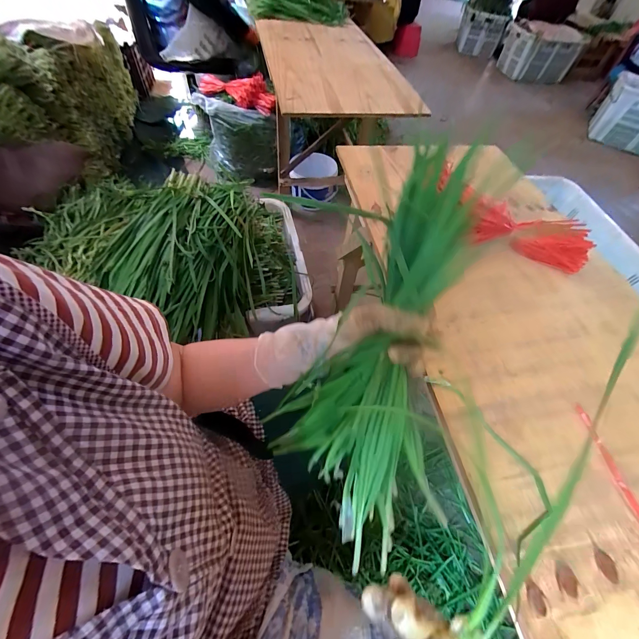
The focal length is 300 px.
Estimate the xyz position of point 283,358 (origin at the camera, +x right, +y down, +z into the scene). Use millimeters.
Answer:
(-39, 42, 318)

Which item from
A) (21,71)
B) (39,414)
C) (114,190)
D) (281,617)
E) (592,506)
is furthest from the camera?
(21,71)

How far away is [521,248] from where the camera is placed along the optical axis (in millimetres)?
546

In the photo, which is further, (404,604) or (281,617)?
(281,617)

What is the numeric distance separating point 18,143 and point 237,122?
2.614 feet

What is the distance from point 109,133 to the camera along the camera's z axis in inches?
60.28

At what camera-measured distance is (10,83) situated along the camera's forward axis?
1017 millimetres

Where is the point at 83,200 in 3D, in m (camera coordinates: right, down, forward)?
(-0.643, -0.323, 0.804)

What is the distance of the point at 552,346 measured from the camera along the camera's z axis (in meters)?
0.457

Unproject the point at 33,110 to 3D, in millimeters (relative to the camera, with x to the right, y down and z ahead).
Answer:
(-995, -728, 1027)

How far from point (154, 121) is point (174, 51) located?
0.612 metres

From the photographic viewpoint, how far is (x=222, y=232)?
0.630 metres

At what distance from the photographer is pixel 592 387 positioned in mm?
417

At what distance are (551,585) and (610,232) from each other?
1361 millimetres

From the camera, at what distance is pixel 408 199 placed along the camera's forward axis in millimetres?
282

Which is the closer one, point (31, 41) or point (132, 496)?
point (132, 496)

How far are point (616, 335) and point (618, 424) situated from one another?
0.179 meters

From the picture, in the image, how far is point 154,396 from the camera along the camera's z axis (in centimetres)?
25.7

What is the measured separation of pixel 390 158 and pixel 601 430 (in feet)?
2.323

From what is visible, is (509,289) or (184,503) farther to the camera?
(509,289)

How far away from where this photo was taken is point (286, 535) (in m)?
0.495

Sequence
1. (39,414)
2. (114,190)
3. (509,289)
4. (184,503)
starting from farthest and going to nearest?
(114,190)
(509,289)
(184,503)
(39,414)

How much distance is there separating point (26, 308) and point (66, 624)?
6.85 inches
